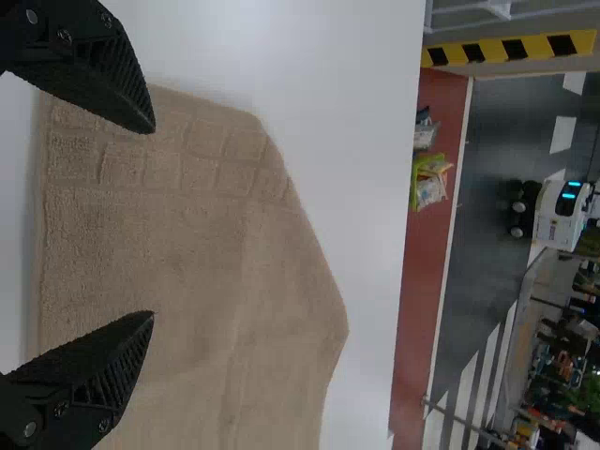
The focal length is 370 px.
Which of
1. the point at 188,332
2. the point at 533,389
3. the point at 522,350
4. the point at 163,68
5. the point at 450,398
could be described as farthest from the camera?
the point at 533,389

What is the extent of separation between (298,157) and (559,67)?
2.38 meters

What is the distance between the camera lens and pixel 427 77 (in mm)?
2202

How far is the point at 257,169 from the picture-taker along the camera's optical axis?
307 millimetres

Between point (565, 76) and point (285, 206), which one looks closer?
point (285, 206)

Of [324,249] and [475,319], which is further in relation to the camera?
[475,319]

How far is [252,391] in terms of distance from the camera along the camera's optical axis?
36.2 cm

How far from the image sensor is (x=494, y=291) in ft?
14.89

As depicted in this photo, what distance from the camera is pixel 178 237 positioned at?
0.27 metres

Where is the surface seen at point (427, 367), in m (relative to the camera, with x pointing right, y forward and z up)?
(1.154, 3.286, -1.317)

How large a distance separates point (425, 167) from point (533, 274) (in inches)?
213.90

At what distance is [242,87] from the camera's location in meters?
0.29

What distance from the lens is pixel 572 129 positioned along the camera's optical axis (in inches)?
256.14

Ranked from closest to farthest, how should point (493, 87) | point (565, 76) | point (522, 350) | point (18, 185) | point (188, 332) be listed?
1. point (18, 185)
2. point (188, 332)
3. point (493, 87)
4. point (565, 76)
5. point (522, 350)

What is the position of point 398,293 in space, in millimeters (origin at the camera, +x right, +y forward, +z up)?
(157, 582, -115)

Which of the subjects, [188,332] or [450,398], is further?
[450,398]

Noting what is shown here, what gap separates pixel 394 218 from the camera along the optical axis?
52.0cm

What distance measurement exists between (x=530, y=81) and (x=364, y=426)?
176.11 inches

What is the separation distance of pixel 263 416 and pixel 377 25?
439mm

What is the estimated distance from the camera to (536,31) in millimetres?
1653

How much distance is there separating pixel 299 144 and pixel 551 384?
9.52 meters

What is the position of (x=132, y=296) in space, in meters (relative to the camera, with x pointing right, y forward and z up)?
(-0.115, 0.253, -0.052)

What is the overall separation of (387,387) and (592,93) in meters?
9.36
